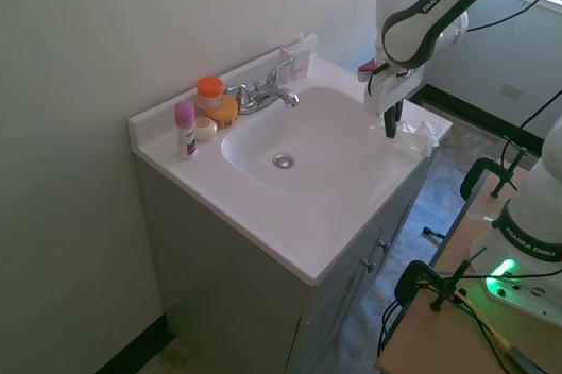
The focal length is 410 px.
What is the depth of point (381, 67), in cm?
83.8
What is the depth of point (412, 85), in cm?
93.8
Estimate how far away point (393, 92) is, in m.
0.878
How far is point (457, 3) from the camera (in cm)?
62.2
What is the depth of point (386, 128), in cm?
96.2
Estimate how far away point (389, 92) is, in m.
0.863
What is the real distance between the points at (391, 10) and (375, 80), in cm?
13.4
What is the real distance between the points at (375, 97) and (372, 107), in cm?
2.5
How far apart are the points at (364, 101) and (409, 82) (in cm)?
13.8
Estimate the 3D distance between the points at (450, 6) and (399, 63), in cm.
12.4
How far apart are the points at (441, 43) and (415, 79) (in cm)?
23.2
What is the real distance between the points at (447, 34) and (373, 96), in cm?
18.3
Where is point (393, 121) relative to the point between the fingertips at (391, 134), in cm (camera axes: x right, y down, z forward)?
-0.4, -2.6, -3.9
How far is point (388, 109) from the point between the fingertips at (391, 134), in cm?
7.9
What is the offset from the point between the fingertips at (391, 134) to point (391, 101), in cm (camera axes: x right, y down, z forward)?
-2.1, -6.4, -9.5
